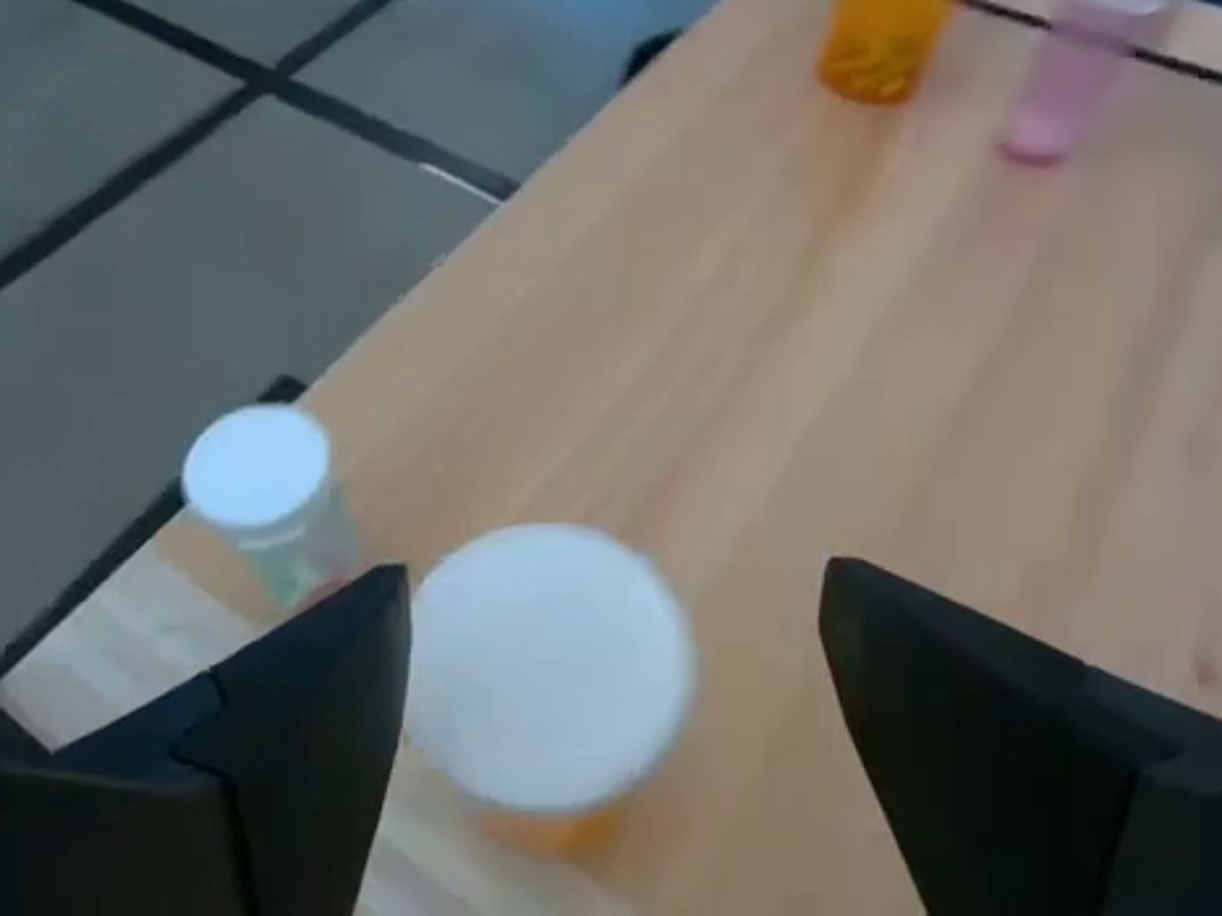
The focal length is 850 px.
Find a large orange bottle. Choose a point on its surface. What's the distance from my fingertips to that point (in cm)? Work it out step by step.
Where the fingertips would meet: at (615, 600), depth ≈ 11.0 cm
Large orange bottle: at (890, 48), depth ≈ 29.4 cm
Ahead = object depth - fingertip depth = 29.4 - 11.0 = 18.4 cm
Right of the fingertips ≈ 11.4 cm
Down from the fingertips ≈ -16.1 cm
Total distance = √(ahead² + right² + down²) = √(18.4² + 11.4² + (-16.1)²) = 27.0 cm
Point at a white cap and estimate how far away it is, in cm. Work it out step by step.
Location: (556, 658)
Edge pixels: (552, 524), (552, 812)
Span in pixels = 812 - 524 = 288 px
Real span ≈ 4.4 cm
Distance = focal length × real span / span in pixels = 850 × 4.4 / 288 = 13.0 cm
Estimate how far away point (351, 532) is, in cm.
19.5
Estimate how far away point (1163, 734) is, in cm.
6.2
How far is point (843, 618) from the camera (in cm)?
10.0
